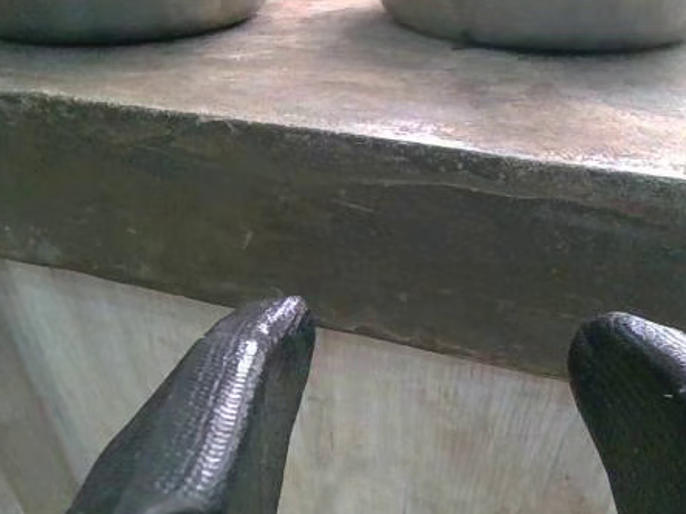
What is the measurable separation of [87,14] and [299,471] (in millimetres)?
234

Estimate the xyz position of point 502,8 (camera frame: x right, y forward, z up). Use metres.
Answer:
(0.064, 0.247, 0.099)

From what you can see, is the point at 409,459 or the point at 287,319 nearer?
the point at 287,319

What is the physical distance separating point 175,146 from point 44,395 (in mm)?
241

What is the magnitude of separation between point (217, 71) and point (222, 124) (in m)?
0.053

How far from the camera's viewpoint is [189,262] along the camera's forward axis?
23.9 centimetres

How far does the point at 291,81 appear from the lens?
0.235m

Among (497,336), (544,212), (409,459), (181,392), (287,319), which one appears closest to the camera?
(181,392)

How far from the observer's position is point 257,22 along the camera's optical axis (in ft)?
1.052

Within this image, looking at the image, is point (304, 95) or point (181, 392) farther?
point (304, 95)

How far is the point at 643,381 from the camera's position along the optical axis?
0.252ft

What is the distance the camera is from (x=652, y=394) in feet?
0.242

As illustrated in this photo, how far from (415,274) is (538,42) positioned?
0.122 meters

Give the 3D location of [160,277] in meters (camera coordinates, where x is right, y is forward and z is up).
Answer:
(-0.070, 0.250, -0.008)

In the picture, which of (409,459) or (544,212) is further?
(409,459)

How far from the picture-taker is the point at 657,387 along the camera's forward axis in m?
0.073

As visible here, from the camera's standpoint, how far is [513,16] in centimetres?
24.7

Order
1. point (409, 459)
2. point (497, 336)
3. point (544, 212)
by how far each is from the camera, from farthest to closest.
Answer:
1. point (409, 459)
2. point (497, 336)
3. point (544, 212)

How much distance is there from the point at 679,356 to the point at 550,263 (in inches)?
4.24

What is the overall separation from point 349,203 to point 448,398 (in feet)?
0.345

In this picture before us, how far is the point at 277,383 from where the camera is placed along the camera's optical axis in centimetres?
8.3

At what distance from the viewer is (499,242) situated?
0.602ft

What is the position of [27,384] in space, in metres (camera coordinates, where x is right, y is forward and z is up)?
(-0.181, 0.379, -0.074)
